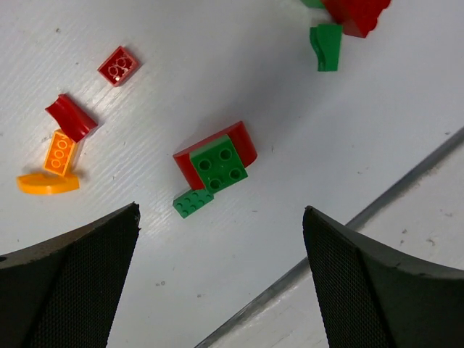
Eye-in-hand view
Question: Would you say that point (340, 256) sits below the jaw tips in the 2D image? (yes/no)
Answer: Yes.

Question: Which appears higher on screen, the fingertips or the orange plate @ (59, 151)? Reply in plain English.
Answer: In the image, the orange plate @ (59, 151) appears higher than the fingertips.

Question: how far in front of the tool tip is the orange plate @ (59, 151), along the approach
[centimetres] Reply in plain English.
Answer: For the fingertips to be even with the orange plate @ (59, 151), the arm must advance 6.4 centimetres.

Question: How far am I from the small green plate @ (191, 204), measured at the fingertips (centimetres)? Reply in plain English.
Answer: The small green plate @ (191, 204) lies roughly 9.4 centimetres from the fingertips.

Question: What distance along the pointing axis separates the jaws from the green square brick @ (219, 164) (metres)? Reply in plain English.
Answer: The fingertips would come level with the green square brick @ (219, 164) after a forward move of 0.051 metres.

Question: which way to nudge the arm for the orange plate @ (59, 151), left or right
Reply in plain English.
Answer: In this image, the orange plate @ (59, 151) sits on the gripper's left.

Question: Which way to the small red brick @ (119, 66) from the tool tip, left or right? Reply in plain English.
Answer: To line up with the small red brick @ (119, 66), the gripper must shift left.

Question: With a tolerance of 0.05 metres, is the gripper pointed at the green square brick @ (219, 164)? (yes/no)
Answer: yes

